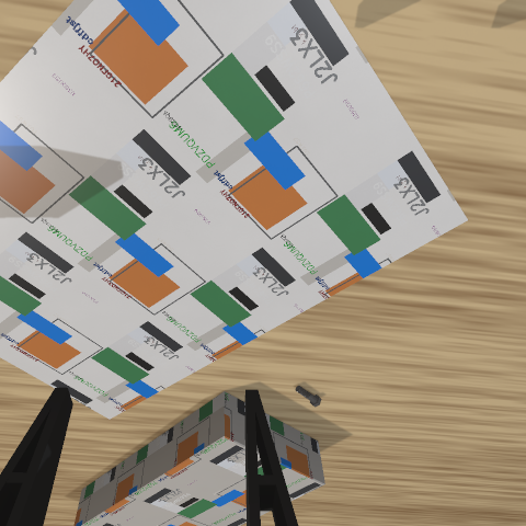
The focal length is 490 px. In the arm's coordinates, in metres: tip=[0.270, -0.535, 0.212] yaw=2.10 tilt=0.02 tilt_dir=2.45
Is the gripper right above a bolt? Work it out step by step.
Bolt: pixel (310, 397)
Spot straight below the gripper: (186, 157)
Error right in the picture ≈ 0.084 m
Error up in the picture ≈ -0.194 m
Picture right, in the arm's axes = (cos(yaw), sin(yaw)) = (cos(2.10), sin(2.10)) = (-0.505, 0.863)
Picture up, in the arm's axes = (-sin(yaw), cos(yaw)) = (-0.863, -0.505)
Move = error right * picture right + error up * picture up = 0.084 * (-0.505, 0.863) + (-0.194) * (-0.863, -0.505) = (0.125, 0.170) m
Target = tip + move = (0.270, -0.535) + (0.125, 0.170) = (0.395, -0.365) m
Length of the move = sqrt(0.125^2 + 0.170^2) = 0.211 m
Lined up (within 0.02 m)? 0.211 >= 0.02, so no
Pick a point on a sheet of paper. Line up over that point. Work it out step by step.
Sheet of paper: pixel (161, 193)
Spot straight below the gripper: (186, 157)
Error right in the picture ≈ -0.014 m
Error up in the picture ≈ -0.021 m
Picture right, in the arm's axes = (cos(yaw), sin(yaw)) = (cos(2.10), sin(2.10)) = (-0.505, 0.863)
Picture up, in the arm's axes = (-sin(yaw), cos(yaw)) = (-0.863, -0.505)
Move = error right * picture right + error up * picture up = -0.014 * (-0.505, 0.863) + (-0.021) * (-0.863, -0.505) = (0.025, -0.001) m
Target = tip + move = (0.270, -0.535) + (0.025, -0.001) = (0.295, -0.536) m
Length of the move = sqrt(0.025^2 + (-0.001)^2) = 0.025 m
Lined up before moving (within 0.02 m)? 0.025 >= 0.02, so no
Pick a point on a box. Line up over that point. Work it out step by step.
Box: pixel (196, 472)
Spot straight below the gripper: (186, 157)
Error right in the picture ≈ -0.002 m
Error up in the picture ≈ -0.242 m
Picture right, in the arm's axes = (cos(yaw), sin(yaw)) = (cos(2.10), sin(2.10)) = (-0.505, 0.863)
Picture up, in the arm's axes = (-sin(yaw), cos(yaw)) = (-0.863, -0.505)
Move = error right * picture right + error up * picture up = -0.002 * (-0.505, 0.863) + (-0.242) * (-0.863, -0.505) = (0.210, 0.120) m
Target = tip + move = (0.270, -0.535) + (0.210, 0.120) = (0.480, -0.415) m
Length of the move = sqrt(0.210^2 + 0.120^2) = 0.242 m
Lined up before moving (within 0.02 m)? 0.242 >= 0.02, so no
